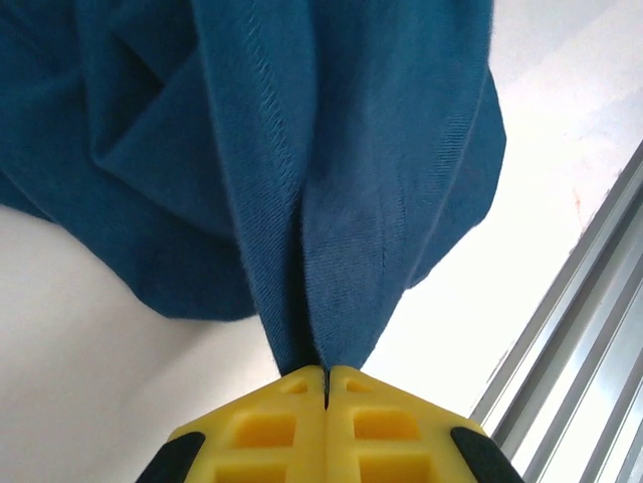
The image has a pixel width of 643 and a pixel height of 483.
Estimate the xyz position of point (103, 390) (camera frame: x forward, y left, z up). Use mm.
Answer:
(143, 80, -55)

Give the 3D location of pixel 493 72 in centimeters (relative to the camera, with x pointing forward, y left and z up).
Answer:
(24.0, -10.5, 10.3)

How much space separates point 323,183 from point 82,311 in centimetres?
11.2

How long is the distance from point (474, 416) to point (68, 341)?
177mm

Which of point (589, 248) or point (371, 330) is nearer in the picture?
point (371, 330)

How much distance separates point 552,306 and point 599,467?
0.276ft

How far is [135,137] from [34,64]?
4.6 cm

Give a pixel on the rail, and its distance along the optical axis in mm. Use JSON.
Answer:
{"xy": [593, 322], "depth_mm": 222}

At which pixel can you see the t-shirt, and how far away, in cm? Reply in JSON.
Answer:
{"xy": [332, 152], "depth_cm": 9.3}

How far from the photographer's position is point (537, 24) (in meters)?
0.262

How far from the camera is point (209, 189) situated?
133 mm

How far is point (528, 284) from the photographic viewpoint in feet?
0.702

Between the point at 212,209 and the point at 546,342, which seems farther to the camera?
the point at 546,342

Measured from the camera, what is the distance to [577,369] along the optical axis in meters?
0.211

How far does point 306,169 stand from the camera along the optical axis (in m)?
0.092

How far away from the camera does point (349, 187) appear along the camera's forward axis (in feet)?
0.306

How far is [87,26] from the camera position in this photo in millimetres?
138

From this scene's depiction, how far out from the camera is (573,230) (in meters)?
0.233
